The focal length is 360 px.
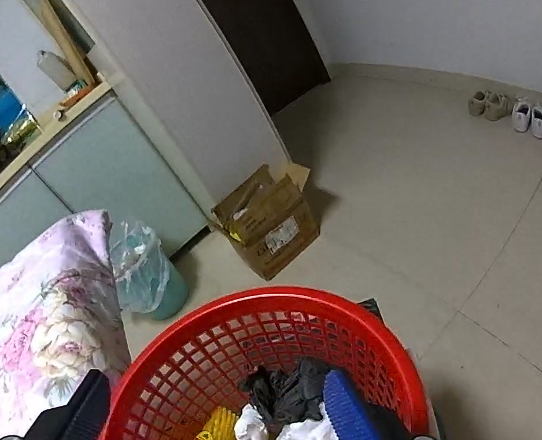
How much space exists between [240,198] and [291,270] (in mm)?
291

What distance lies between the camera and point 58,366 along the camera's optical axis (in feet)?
0.816

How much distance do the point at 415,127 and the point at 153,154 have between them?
3.710 feet

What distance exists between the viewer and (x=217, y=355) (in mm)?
255

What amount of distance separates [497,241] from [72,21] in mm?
1479

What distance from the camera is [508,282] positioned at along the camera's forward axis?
0.824 m

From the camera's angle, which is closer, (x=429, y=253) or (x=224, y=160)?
(x=429, y=253)

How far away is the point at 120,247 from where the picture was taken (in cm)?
122.3

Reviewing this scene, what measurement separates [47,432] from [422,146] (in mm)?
1544

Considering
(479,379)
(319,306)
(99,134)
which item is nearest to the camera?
(319,306)

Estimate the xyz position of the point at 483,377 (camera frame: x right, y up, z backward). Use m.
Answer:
(0.524, -0.337, -0.677)

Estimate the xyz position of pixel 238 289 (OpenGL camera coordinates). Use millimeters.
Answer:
(-111, -237, -1192)

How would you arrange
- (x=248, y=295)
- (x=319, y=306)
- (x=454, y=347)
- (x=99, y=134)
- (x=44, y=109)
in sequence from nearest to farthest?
(x=319, y=306), (x=248, y=295), (x=454, y=347), (x=99, y=134), (x=44, y=109)

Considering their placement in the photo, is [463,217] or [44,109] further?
[44,109]

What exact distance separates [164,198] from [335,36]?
5.098 feet

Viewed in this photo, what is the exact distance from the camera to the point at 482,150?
1.230 meters

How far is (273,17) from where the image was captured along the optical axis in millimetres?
1968

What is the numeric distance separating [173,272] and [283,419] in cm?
104.2

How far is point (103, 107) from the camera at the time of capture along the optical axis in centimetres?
109.1

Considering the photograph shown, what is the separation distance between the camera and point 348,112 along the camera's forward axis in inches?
72.14

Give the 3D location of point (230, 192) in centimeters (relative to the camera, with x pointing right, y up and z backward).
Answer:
(-13.4, 9.4, -119.3)

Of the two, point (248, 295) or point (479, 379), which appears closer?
point (248, 295)

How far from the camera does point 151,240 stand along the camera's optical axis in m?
1.147
